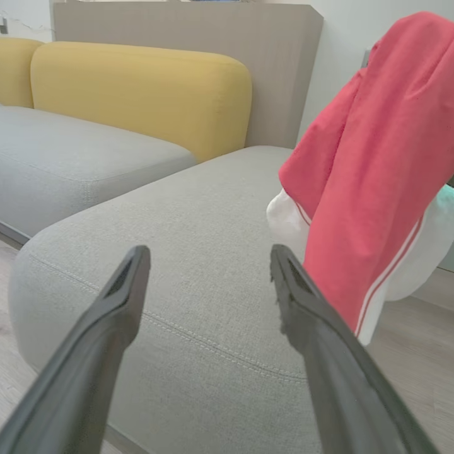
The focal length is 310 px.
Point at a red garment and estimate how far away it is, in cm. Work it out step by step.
Location: (389, 140)
Edge pixels: (319, 114), (438, 190)
Size in the image = √((438 - 319)² + (190 - 114)²) = 141 px
Actual size ≈ 10.5 cm
Distance = focal length · actual size / size in the image = 310 · 10.5 / 141 = 23.1 cm
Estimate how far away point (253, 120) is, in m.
1.355
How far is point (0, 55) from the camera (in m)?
1.637
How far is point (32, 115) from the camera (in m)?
1.293
